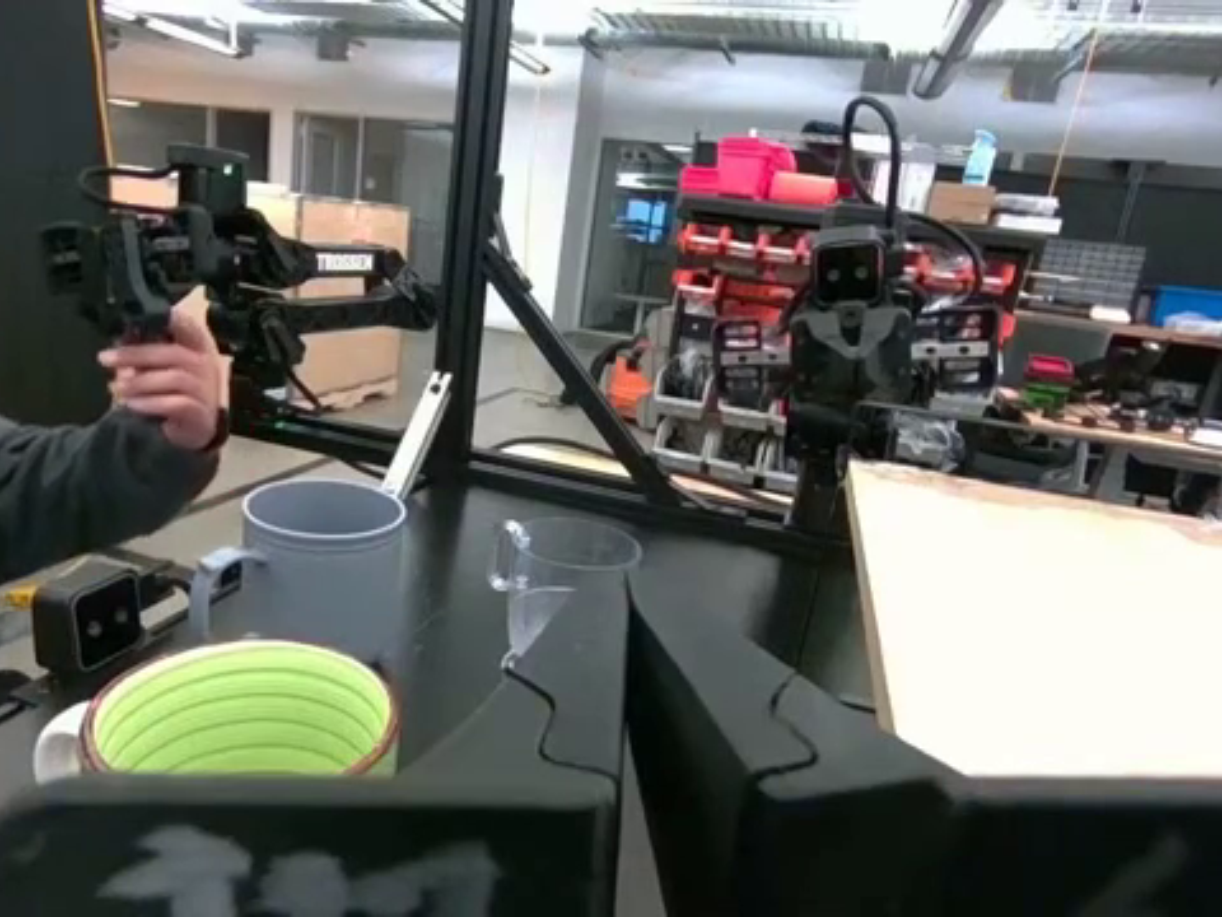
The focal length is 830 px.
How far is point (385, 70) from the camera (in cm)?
410.1
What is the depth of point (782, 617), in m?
0.63
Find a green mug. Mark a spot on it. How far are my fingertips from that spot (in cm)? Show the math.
Where the fingertips would meet: at (618, 601), depth ≈ 10.9 cm
Green mug: at (243, 714), depth ≈ 27.9 cm
Forward = object depth - fingertip depth = 27.9 - 10.9 = 17.0 cm
Right of the fingertips ≈ -11.0 cm
Down from the fingertips ≈ 6.7 cm
Total distance = √(forward² + right² + down²) = √(17.0² + (-11.0)² + 6.7²) = 21.3 cm
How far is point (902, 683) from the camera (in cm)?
25.5
